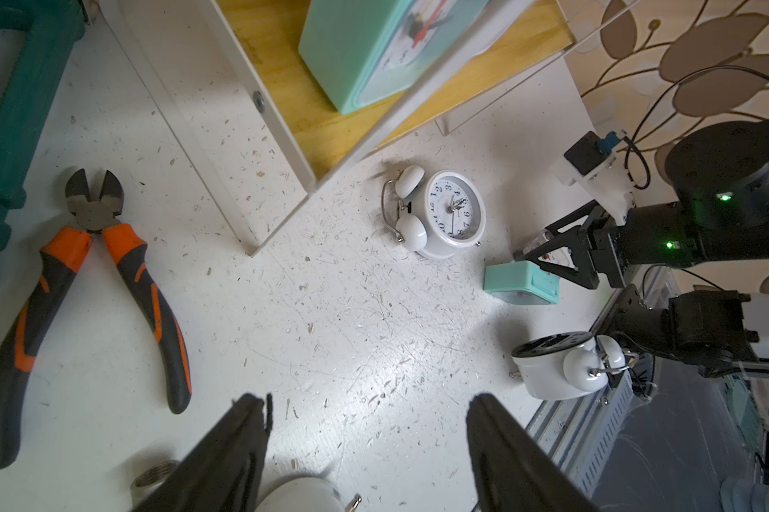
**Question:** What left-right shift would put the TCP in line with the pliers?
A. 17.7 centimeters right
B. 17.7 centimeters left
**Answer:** B

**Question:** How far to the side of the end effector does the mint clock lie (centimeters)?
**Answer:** 0.7 centimeters right

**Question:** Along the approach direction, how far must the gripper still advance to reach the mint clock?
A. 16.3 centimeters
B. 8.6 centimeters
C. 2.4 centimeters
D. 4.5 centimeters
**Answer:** D

